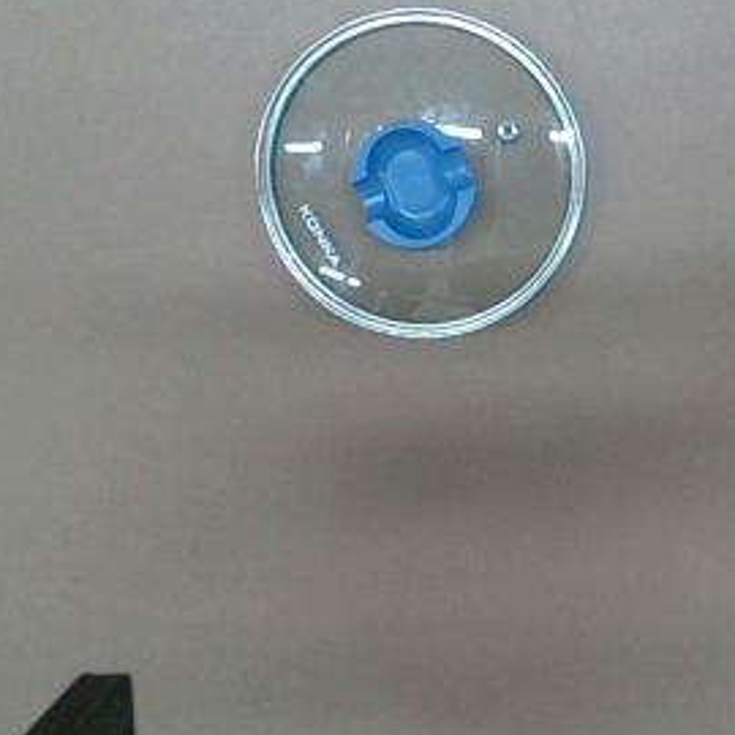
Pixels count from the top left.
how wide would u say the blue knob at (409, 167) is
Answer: 5.2 centimetres
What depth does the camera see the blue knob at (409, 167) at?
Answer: 50.3 centimetres
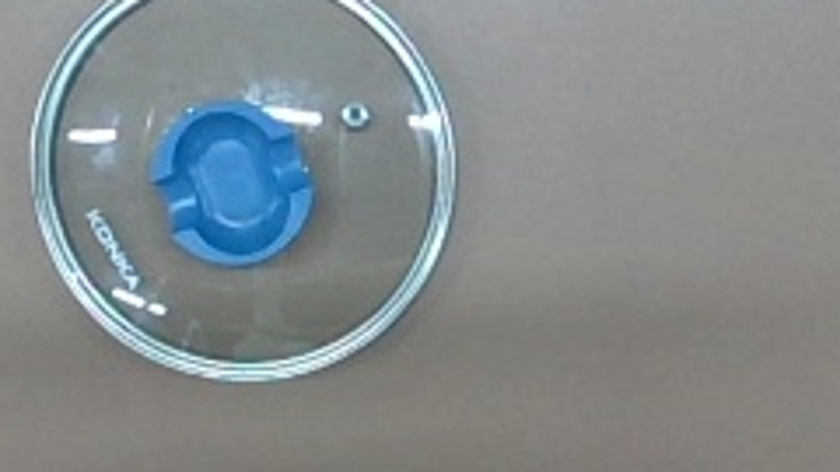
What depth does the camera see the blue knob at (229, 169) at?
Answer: 50.1 centimetres
